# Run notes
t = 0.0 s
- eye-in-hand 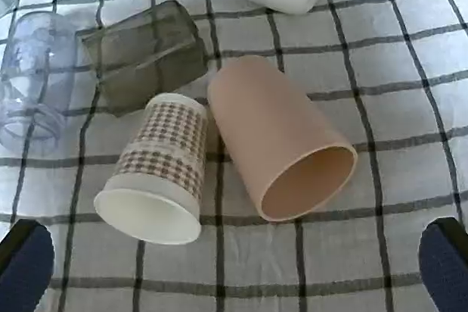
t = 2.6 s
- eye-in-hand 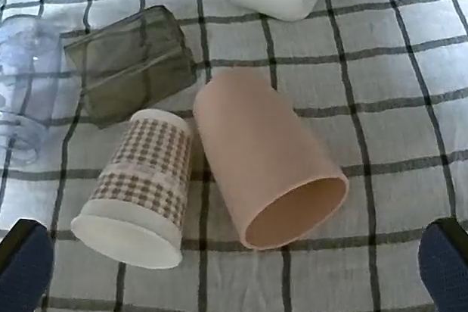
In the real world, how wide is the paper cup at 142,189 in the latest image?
2.3 inches

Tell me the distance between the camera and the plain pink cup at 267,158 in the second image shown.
10.4 inches

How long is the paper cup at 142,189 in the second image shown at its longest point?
4.2 inches

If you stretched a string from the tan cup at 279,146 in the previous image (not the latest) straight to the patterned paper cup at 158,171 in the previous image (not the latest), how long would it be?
3.0 inches

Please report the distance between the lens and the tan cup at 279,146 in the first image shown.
11.0 inches

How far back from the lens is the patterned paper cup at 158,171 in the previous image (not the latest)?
11.3 inches

